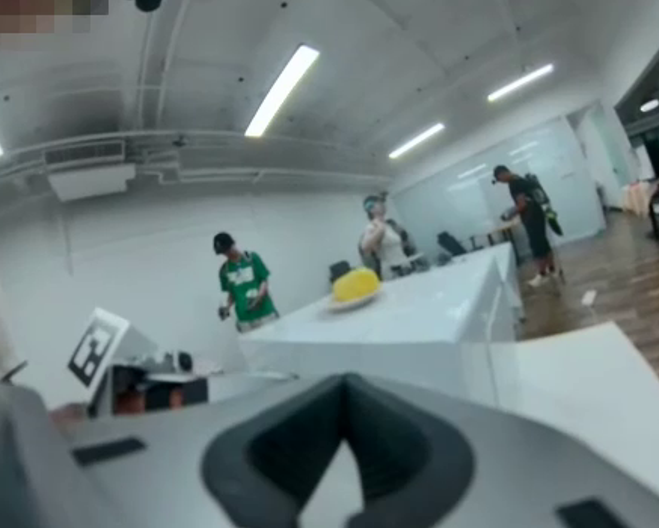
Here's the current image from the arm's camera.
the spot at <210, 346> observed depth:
2.69 metres.
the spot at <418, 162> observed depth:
5.10 metres.
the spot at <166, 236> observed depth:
2.70 metres.
